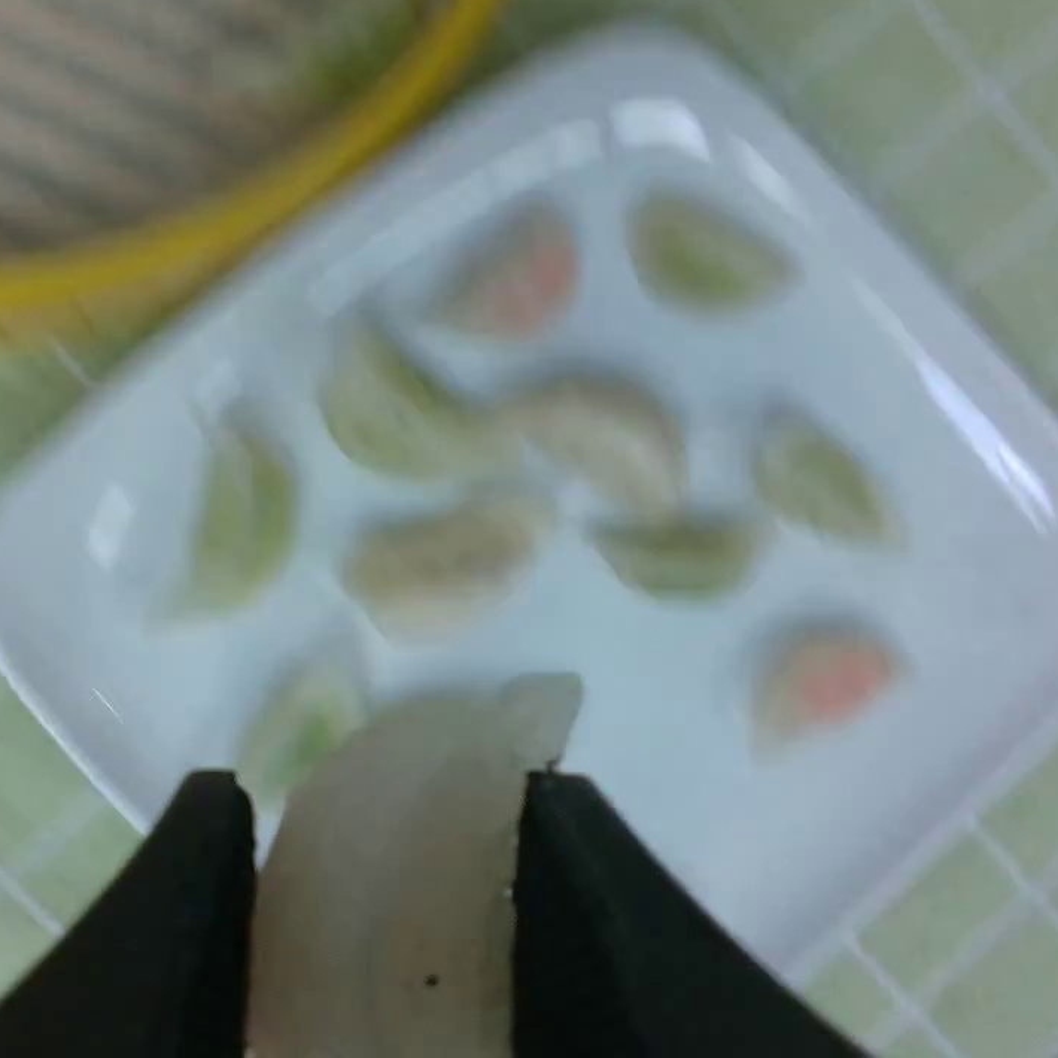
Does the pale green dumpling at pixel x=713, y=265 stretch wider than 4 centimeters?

no

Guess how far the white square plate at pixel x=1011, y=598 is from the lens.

roughly 35.8 centimeters

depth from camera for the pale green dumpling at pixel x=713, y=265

roughly 34.4 centimeters

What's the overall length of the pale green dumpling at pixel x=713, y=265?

roughly 4.2 centimeters

